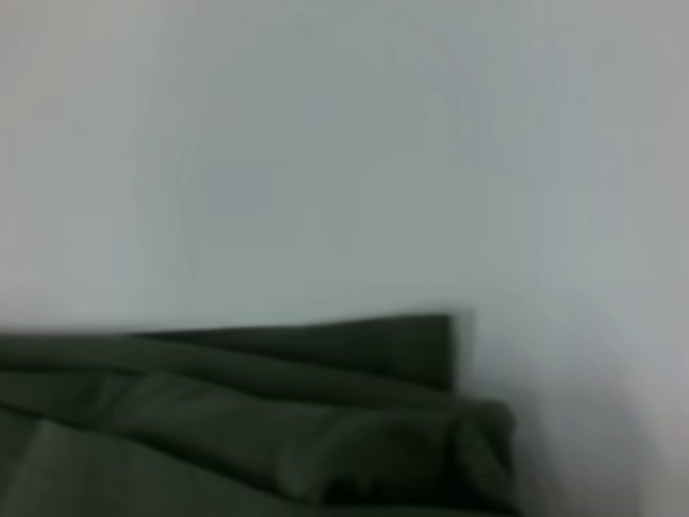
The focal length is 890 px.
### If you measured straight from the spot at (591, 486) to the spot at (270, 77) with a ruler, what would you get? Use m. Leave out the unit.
0.158

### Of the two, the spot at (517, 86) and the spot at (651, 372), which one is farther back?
spot at (517, 86)

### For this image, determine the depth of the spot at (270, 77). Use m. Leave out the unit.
0.291

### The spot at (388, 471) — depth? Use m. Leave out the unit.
0.191

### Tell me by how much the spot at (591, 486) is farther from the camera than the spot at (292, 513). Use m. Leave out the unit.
0.029

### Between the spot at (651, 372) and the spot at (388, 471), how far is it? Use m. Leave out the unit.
0.070

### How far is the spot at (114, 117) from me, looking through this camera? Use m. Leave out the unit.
0.321

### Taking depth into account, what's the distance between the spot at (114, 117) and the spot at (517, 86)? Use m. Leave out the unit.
0.149

